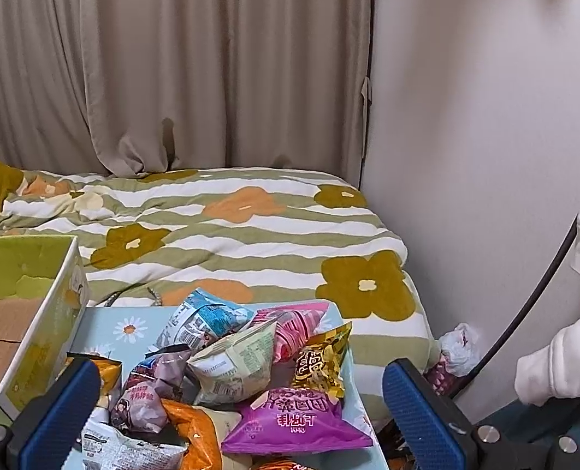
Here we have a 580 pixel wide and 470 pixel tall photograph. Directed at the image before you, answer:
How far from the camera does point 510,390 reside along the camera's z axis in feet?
2.139

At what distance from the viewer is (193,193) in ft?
3.934

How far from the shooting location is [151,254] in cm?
87.8

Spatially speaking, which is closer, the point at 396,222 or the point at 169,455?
the point at 169,455

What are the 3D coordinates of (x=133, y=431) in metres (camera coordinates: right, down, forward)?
(-0.157, 0.203, 0.275)

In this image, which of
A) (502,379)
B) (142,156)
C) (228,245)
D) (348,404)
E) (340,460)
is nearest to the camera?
(340,460)

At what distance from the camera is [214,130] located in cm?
144.3

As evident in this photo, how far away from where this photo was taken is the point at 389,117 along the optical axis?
1.305 m

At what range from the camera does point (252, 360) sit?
340 millimetres

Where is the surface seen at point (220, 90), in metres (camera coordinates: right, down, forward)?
(-0.284, -0.640, 1.353)

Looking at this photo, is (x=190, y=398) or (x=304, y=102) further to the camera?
(x=304, y=102)

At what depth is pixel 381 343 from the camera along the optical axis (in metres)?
0.723

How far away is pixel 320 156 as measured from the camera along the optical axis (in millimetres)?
1602

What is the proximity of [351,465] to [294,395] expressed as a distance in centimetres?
10.6

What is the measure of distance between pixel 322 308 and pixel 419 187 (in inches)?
34.22

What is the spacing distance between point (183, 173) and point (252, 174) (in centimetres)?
29.6

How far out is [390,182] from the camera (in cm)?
135.1

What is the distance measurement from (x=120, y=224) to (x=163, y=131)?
51.2 cm

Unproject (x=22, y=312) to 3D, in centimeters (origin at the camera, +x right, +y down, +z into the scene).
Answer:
(-45.2, 12.4, 42.5)

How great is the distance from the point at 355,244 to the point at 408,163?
430mm

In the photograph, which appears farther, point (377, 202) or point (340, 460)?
point (377, 202)

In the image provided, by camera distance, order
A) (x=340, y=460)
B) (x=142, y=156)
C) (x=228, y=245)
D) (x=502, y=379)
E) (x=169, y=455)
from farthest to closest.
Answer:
(x=142, y=156) → (x=228, y=245) → (x=502, y=379) → (x=340, y=460) → (x=169, y=455)

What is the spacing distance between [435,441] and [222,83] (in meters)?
1.499
